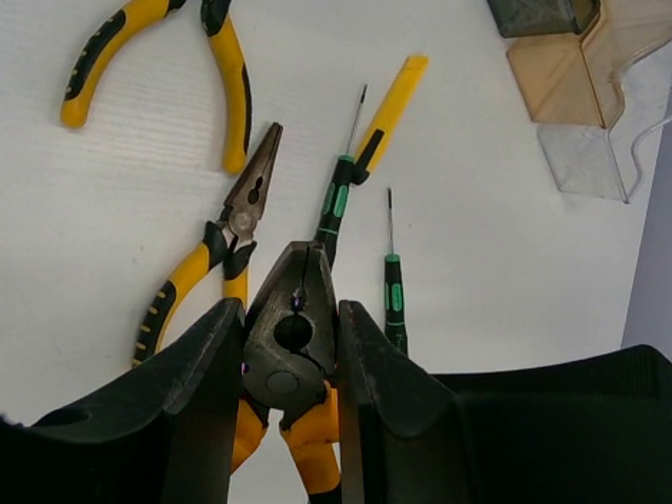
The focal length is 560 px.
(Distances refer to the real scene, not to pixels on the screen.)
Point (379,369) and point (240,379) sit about 6 centimeters from each other.
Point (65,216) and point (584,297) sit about 52 centimeters from each other.
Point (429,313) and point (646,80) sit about 33 centimeters from each other.
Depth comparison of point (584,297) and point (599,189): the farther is point (584,297).
